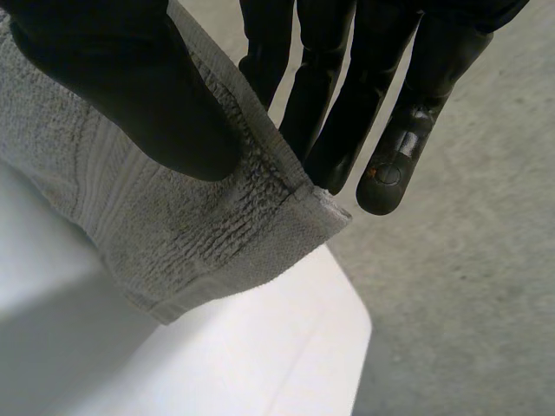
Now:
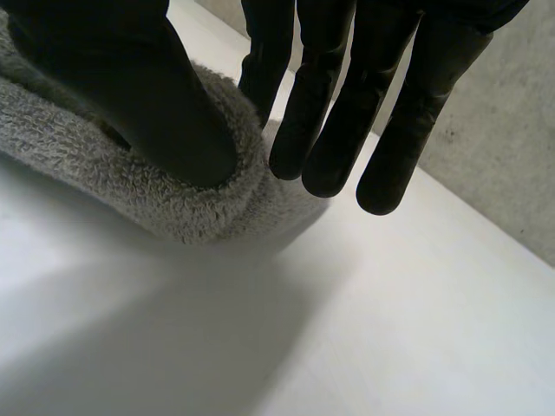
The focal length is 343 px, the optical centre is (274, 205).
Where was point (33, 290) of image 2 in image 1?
out of view
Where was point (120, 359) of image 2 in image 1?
out of view
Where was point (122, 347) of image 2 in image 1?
out of view
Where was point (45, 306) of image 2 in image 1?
out of view
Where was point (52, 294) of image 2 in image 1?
out of view
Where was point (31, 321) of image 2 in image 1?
out of view
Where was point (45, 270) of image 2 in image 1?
out of view
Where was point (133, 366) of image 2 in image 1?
out of view
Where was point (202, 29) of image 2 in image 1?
out of view
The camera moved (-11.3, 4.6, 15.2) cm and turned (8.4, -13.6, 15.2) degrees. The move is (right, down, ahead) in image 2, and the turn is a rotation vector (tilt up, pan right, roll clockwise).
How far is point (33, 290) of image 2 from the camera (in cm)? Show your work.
Same point in image 1: out of view, so can't triangulate
Depth by eye: about 16.5 cm
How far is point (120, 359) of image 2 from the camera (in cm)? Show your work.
Same point in image 1: out of view, so can't triangulate
Depth by eye: about 16.1 cm
